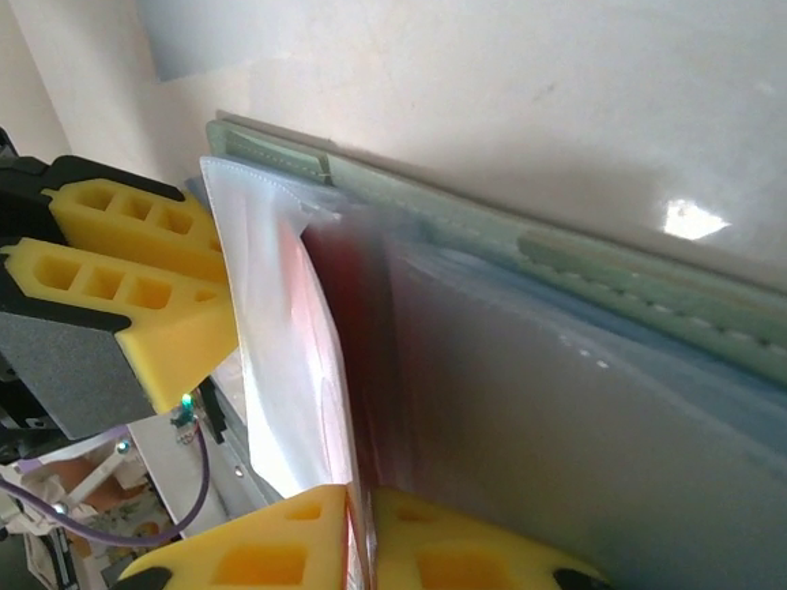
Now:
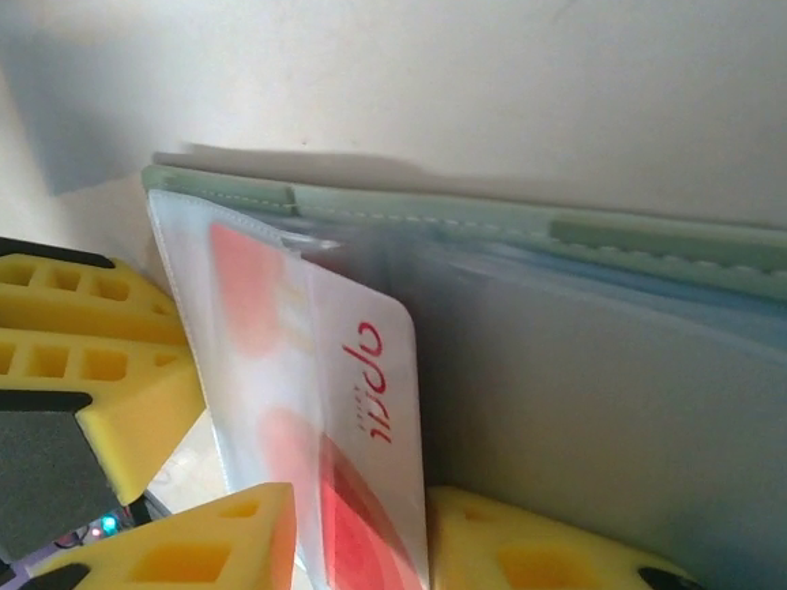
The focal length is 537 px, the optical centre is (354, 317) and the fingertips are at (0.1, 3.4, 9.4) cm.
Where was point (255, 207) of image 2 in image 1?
[294, 172]
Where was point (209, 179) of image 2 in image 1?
[259, 141]
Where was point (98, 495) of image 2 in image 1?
[137, 402]
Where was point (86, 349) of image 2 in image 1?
[138, 277]
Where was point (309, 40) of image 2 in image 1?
[334, 45]
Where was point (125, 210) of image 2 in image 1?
[198, 154]
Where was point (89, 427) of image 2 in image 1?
[126, 346]
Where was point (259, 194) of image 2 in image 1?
[301, 160]
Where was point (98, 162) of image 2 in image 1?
[180, 108]
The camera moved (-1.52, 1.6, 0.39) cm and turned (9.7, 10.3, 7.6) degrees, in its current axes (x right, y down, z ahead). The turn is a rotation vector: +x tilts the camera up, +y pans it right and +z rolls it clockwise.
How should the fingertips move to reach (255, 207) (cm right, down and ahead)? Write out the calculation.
Same point in image 1: (294, 172)
Lens distortion: small
Without the rotation = (294, 172) rotated by (-9.7, -10.3, -7.6) degrees = (183, 278)
Disparity in x = 183 - 255 = -72 px
Pixels from centre = 183 - 354 = -171 px
Depth = (focal length × move right - pixels from centre × move ahead) / disparity = (537 × (-1.52) - (-171) × 0.39) / (-72) = (-816.24 - (-66.69)) / (-72) = -749.55 / (-72) = 10.4 cm
Right of the camera = (x - centre x) × depth / focal length = (255 - 354) × 10.4 / 537 = -1.9 cm
Down from the camera = (y - centre y) × depth / focal length = (207 - 317) × 10.4 / 537 = -2.1 cm
From the fingertips = (right, down, depth) - fingertips = (-1.9, -2.1, 10.4) - (0.1, 3.4, 9.4) = (-2.0, -5.5, 1.0) cm
If I closed now, would that point be between the fingertips? no
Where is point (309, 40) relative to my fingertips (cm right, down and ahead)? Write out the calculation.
Same point in image 1: (334, 45)
Lens distortion: small
Without the rotation = (334, 45) rotated by (-9.7, -10.3, -7.6) degrees = (211, 156)
Disparity in y = 156 - 40 = 116 px
Pixels from centre = 156 - 317 = -161 px
Depth = (focal length × move down - pixels from centre × move ahead) / disparity = (537 × 1.6 - (-161) × 0.39) / 116 = (859.2 - (-62.79)) / 116 = 921.99 / 116 = 7.9 cm
Right of the camera = (x - centre x) × depth / focal length = (309 - 354) × 7.9 / 537 = -0.7 cm
Down from the camera = (y - centre y) × depth / focal length = (40 - 317) × 7.9 / 537 = -4.1 cm
From the fingertips = (right, down, depth) - fingertips = (-0.7, -4.1, 7.9) - (0.1, 3.4, 9.4) = (-0.8, -7.5, -1.5) cm
If I closed now, would that point be between the fingertips? no
